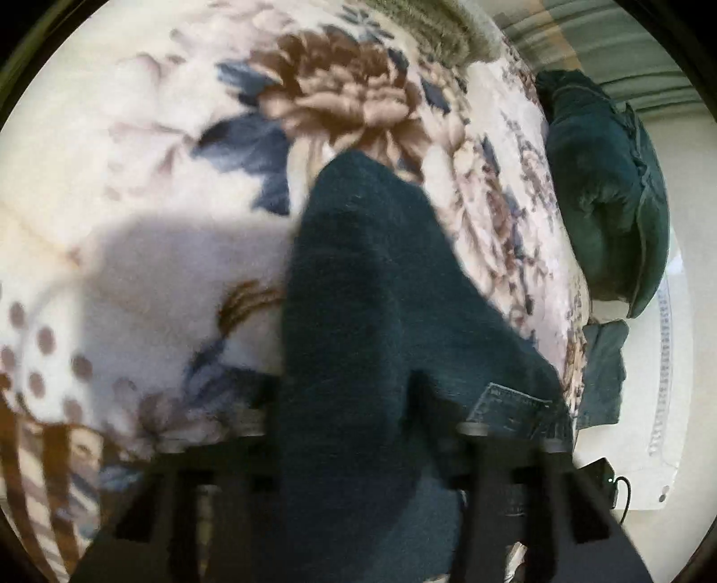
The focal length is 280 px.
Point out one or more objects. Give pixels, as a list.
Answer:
- dark green cushion [605, 193]

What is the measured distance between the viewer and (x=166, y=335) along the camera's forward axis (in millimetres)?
82

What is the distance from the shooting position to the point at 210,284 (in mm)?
94

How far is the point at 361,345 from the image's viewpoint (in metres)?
0.10

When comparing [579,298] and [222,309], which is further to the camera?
[579,298]

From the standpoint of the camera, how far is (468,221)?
20.6cm

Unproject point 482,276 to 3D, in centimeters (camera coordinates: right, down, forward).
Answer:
(10.1, -1.9, 21.0)

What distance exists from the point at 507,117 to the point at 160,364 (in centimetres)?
54.5

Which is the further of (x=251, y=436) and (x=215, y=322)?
(x=215, y=322)

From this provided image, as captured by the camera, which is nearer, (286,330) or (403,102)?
(286,330)

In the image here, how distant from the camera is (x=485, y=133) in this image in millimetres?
269

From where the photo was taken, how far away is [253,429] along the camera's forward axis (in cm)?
7.5

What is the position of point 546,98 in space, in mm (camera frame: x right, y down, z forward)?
(594, -642, 541)

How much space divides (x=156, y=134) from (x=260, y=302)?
0.09 meters

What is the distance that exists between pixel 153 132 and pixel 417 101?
0.663 feet

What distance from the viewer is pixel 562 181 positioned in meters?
0.42

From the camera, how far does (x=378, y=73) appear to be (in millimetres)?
161

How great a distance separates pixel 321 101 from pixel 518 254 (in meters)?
0.26
